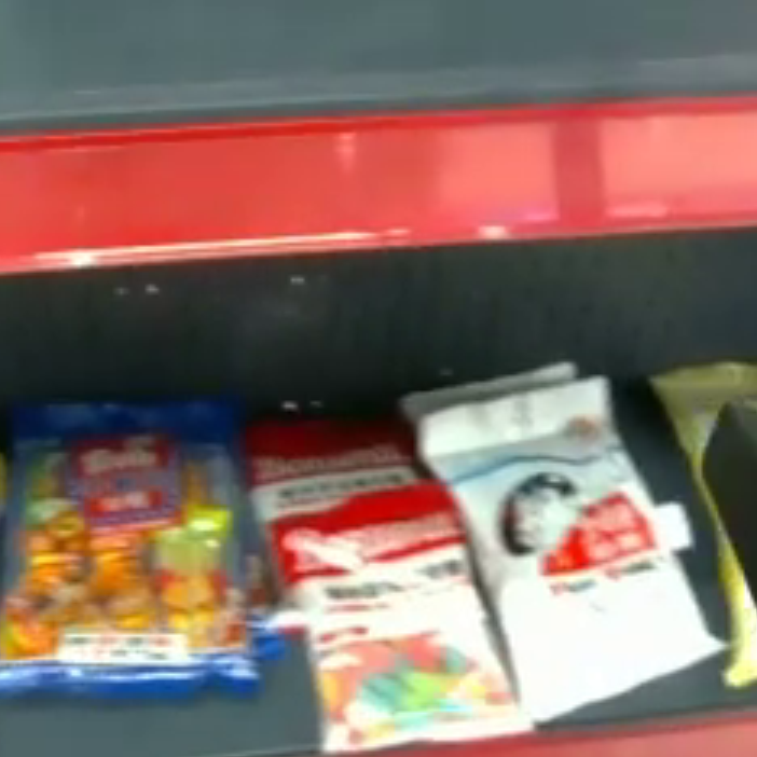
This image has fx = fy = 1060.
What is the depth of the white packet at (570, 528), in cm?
69.8
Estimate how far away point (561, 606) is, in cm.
65.1
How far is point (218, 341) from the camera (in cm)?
75.1
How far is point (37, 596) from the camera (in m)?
0.652
